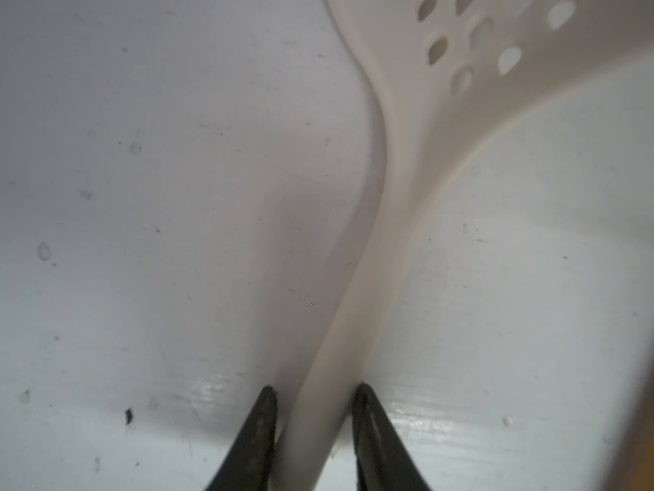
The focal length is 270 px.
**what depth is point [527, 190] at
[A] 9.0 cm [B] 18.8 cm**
[A]

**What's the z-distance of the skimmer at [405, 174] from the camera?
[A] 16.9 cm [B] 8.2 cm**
[B]

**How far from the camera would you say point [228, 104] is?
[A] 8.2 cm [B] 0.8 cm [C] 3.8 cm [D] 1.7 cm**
[A]

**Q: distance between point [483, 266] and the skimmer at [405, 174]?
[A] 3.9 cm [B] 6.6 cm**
[A]

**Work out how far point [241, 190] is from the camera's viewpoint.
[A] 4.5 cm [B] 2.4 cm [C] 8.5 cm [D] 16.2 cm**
[C]

